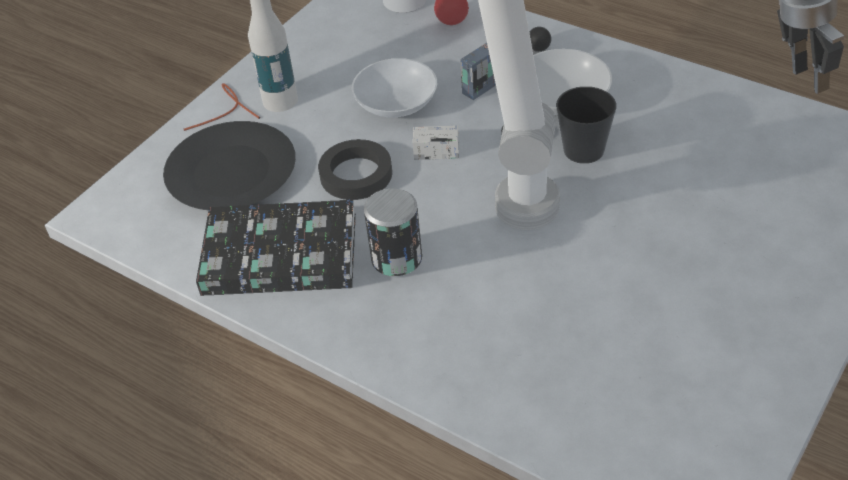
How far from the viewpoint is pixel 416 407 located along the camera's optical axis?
1.41 meters

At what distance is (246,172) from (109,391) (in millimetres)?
738

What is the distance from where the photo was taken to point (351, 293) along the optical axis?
5.086 feet

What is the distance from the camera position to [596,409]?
1.39 m

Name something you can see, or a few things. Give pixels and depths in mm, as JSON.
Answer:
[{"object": "bowl", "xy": [394, 87], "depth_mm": 1858}]

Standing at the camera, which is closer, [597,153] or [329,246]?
[329,246]

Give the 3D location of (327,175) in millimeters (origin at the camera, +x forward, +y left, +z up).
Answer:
(1688, 148, 99)

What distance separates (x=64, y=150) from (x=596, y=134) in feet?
5.28

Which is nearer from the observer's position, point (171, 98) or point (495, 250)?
point (495, 250)

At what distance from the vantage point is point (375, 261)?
1557 millimetres

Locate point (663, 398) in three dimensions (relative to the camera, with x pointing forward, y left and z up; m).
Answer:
(1.393, -0.303, -0.200)

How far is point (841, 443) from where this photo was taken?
6.677 ft

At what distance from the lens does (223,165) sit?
68.90 inches

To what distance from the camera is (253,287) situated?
1.55 metres

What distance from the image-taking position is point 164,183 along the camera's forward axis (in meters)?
1.71

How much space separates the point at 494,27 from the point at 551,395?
47.2 centimetres

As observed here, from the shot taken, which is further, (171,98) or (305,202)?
(171,98)

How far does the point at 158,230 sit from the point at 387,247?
38.0 centimetres
